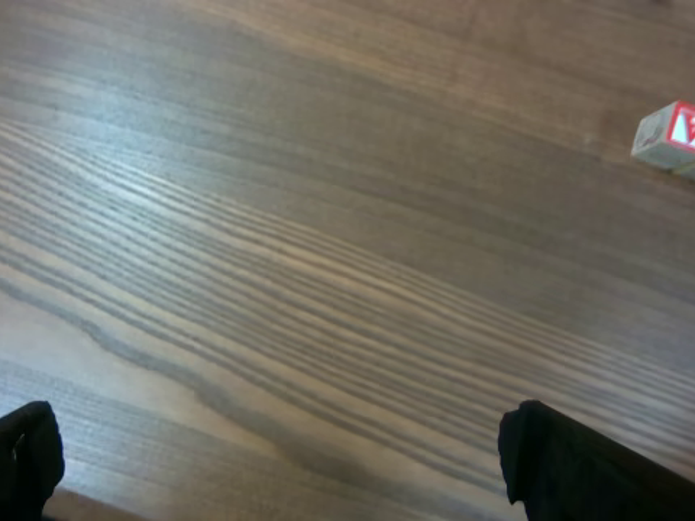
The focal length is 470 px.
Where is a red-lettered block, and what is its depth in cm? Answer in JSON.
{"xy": [674, 139], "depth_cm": 29.7}
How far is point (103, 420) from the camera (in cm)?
31.1
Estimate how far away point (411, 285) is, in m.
0.321
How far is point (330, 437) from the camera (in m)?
0.310
